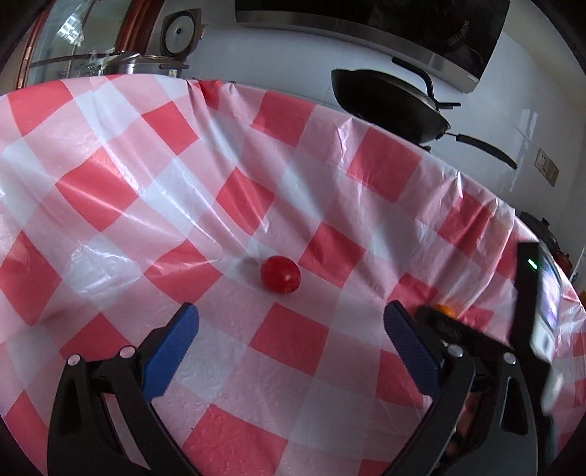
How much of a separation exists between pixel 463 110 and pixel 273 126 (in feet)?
2.53

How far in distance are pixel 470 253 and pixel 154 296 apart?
0.31m

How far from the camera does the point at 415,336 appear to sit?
74mm

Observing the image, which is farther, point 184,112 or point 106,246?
point 184,112

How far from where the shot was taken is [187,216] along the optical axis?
0.19 metres

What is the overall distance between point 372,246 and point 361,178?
2.80 inches

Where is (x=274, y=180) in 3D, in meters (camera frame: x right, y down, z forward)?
(-0.019, -0.064, 0.230)

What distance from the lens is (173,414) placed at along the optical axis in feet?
0.31

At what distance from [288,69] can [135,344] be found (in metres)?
0.90

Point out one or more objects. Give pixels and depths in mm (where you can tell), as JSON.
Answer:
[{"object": "small glossy red cherry tomato", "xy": [281, 274], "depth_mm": 200}, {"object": "long handle", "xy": [487, 149]}, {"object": "glass lid", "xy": [128, 63]}]

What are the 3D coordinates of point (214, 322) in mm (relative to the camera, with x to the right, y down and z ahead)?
(-63, 65, 166)

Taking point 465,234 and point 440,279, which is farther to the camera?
point 440,279

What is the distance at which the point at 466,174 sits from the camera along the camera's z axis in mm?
619

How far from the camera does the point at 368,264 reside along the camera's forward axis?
23.5cm

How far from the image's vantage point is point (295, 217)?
238mm

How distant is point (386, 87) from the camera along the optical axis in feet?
1.04

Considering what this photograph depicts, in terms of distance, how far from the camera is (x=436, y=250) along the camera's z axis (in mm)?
204

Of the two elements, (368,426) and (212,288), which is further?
(212,288)
